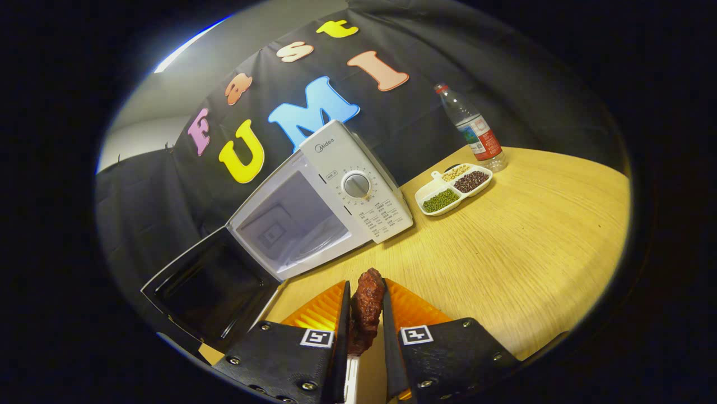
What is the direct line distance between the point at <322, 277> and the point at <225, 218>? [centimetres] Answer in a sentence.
From the point at <322, 277> to the point at <225, 218> it is 89 centimeters.
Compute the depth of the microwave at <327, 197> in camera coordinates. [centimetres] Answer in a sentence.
Along the camera's viewing axis, the microwave at <327, 197> is 30 centimeters out.
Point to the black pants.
No black pants in view, so I can't say.
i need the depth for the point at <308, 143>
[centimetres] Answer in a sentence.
The image puts the point at <308, 143> at a depth of 27 centimeters.
